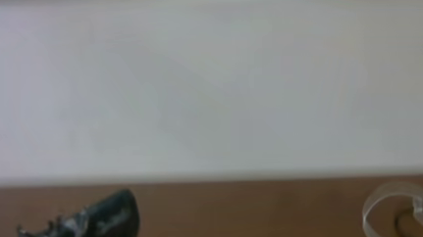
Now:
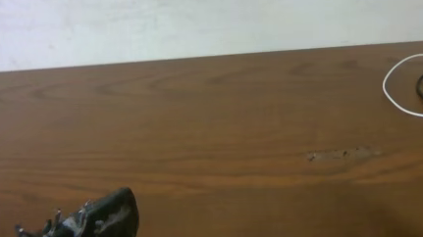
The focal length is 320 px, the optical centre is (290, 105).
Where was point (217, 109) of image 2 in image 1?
out of view
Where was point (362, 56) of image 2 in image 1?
[344, 188]
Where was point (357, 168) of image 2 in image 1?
out of view
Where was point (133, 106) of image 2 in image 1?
hidden
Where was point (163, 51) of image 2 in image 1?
[156, 173]
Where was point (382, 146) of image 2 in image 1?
out of view
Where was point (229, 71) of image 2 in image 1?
[217, 197]
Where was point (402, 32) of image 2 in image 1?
[381, 166]
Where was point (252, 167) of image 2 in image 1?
out of view
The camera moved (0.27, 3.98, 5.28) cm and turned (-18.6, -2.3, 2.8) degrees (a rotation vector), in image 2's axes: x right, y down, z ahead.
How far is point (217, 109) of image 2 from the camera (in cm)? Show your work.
Match in image 1: out of view, so can't triangulate
Depth by eye: about 45.9 cm
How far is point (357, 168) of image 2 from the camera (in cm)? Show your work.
Match in image 1: out of view, so can't triangulate
Depth by eye: about 33.8 cm
